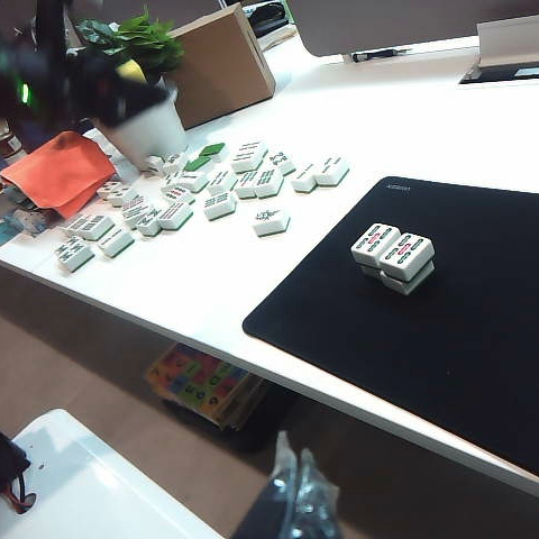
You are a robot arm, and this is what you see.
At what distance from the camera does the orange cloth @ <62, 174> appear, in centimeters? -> I'd say 92.9 centimeters.
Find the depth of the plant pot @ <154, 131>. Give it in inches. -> Looks like 36.8 inches.
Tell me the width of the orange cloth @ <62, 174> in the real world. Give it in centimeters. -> Just about 15.1 centimeters.
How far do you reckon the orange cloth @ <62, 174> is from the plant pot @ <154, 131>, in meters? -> They're about 0.182 meters apart.
